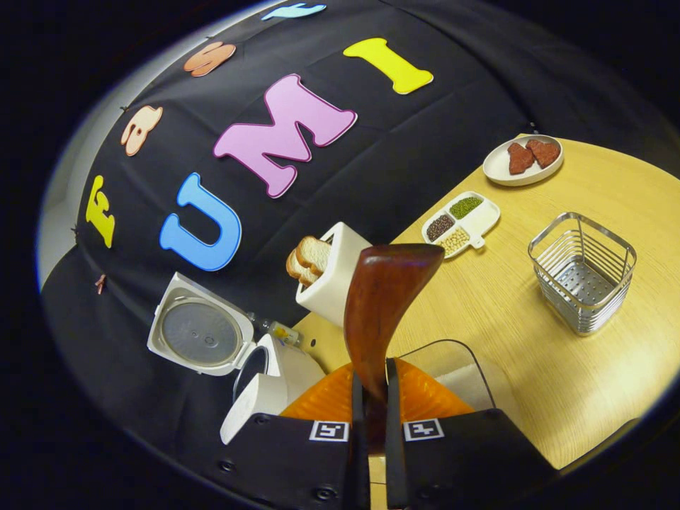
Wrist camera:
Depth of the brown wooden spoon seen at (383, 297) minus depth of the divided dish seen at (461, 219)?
Approx. -31.9cm.
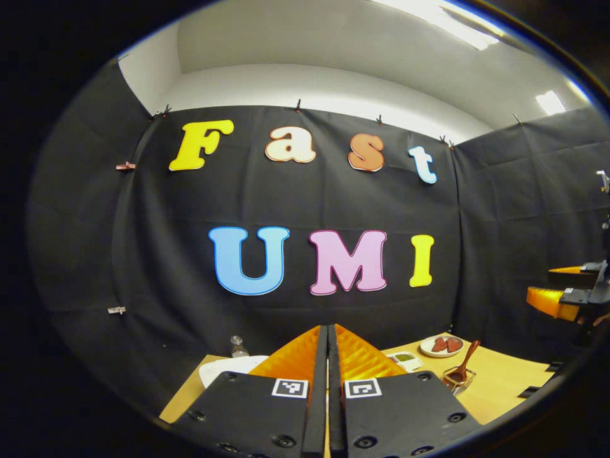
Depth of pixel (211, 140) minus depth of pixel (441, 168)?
Approx. -21.7cm.
